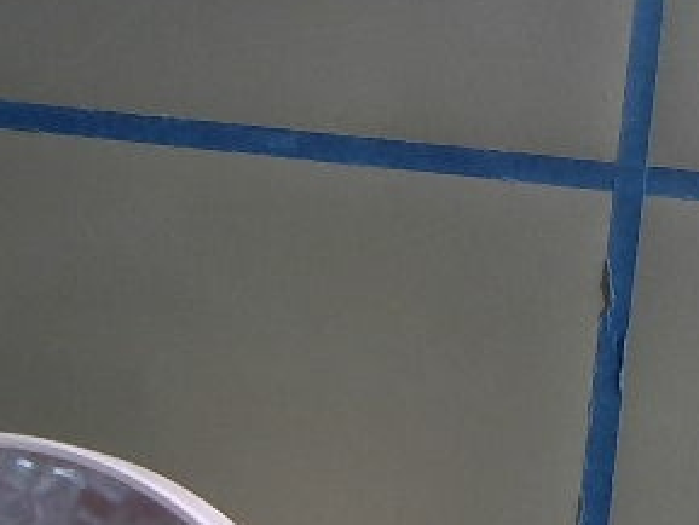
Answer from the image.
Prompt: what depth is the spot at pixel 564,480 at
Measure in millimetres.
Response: 370 mm

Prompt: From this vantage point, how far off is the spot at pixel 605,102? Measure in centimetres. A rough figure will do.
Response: 37 cm

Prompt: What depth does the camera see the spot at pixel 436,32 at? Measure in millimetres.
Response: 387 mm

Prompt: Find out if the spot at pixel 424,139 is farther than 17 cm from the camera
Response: yes

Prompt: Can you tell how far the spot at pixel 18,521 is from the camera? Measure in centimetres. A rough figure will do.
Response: 34 cm

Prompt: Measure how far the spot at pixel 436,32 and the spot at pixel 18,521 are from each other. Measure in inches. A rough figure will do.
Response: 8 in

